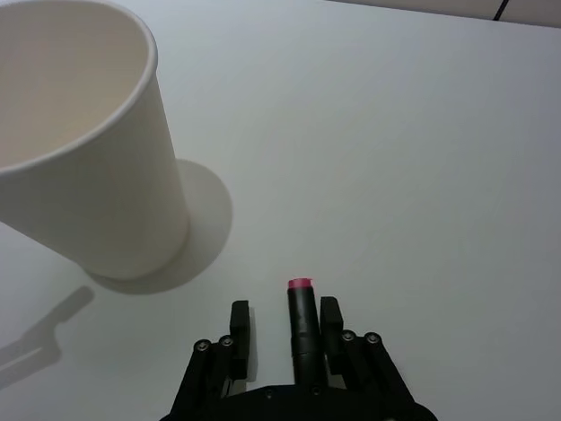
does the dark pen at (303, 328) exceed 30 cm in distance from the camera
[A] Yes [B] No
B
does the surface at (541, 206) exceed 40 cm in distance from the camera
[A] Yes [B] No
B
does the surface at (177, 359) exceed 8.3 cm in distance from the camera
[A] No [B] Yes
B
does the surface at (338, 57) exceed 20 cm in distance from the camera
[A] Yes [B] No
A
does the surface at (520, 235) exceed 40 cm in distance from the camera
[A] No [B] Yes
A
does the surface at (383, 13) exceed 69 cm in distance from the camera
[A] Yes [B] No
B
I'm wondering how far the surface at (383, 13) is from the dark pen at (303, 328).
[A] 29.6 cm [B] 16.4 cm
A
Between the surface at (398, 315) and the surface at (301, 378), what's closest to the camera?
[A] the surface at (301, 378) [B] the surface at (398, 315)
A
